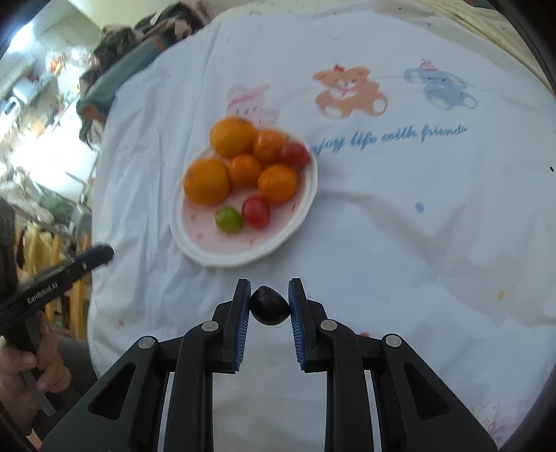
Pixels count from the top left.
<question>From this vantage point, how far off is the white plate seen at <305, 204>?</question>
<answer>around 21cm</answer>
<question>From this vantage point, how far off is the surface at <369, 155>?</question>
<answer>around 21cm</answer>
<question>From this vantage point, how far off is the surface at <279, 58>?</question>
<answer>around 33cm</answer>
<question>From this vantage point, how far off is the surface at <382, 82>?</question>
<answer>around 23cm</answer>
<question>From this vantage point, how far off is the surface at <200, 244>?</question>
<answer>around 25cm</answer>
